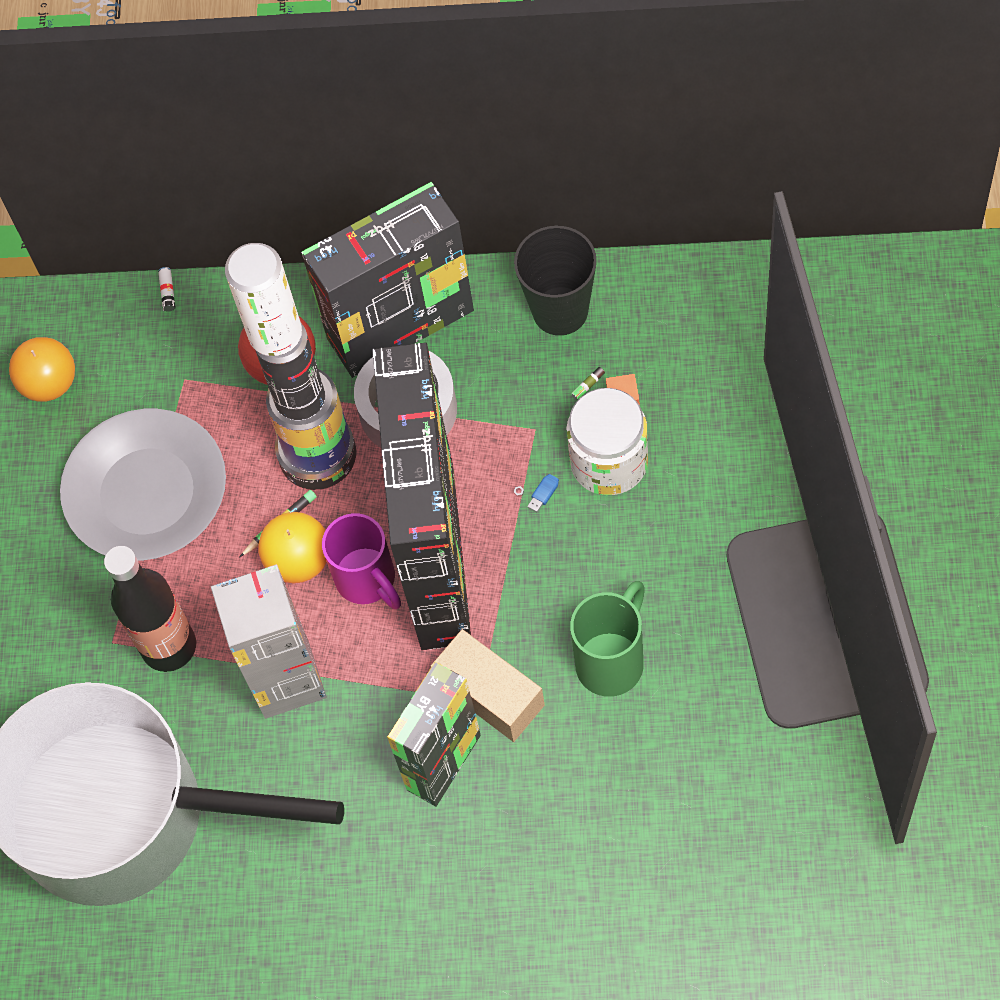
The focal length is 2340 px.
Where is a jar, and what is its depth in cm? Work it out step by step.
Position in the image: (607, 441)
Edges: (568, 441), (647, 441)
Span in the image = 647 - 568 = 79 px
Physical span ~ 8.2 cm
Depth = focal length * physical span / span in the image = 2340 * 8.2 / 79 = 242.9 cm
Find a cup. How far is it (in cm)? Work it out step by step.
Position in the image: (557, 277)
Edges: (544, 330), (561, 226)
Span in the image = sqrt((561 - 544)**2 + (330 - 226)**2) = 105 px
Physical span ~ 11.8 cm
Depth = focal length * physical span / span in the image = 2340 * 11.8 / 105 = 263.0 cm
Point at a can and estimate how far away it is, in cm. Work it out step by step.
Position in the image: (263, 299)
Edges: (237, 308), (289, 290)
Span in the image = sqrt((289 - 237)**2 + (308 - 290)**2) = 55 px
Physical span ~ 5.1 cm
Depth = focal length * physical span / span in the image = 2340 * 5.1 / 55 = 217.0 cm
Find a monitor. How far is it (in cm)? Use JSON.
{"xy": [829, 563], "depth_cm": 228.4}
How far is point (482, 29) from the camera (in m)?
2.569
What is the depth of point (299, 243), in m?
2.980
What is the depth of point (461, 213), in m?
2.920
